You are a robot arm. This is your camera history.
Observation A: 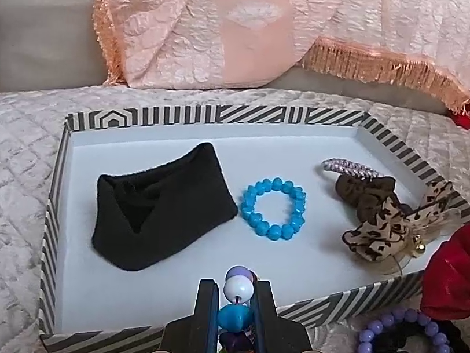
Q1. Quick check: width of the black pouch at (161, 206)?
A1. 2.2 in

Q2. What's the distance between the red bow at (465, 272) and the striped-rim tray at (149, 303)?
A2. 7.0 in

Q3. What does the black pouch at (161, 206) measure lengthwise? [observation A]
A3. 3.7 in

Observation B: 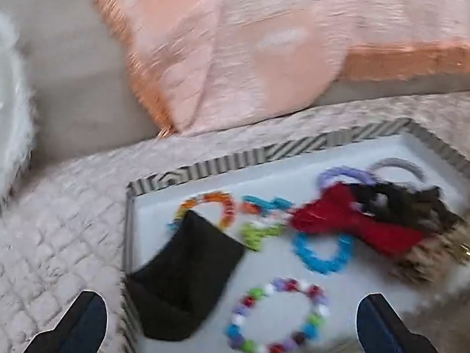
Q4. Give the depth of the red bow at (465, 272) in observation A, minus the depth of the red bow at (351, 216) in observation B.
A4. -4.4 in

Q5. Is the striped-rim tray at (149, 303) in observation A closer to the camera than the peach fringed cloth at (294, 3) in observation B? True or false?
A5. true

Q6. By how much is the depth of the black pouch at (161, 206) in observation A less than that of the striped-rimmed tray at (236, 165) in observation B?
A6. 6.4 in

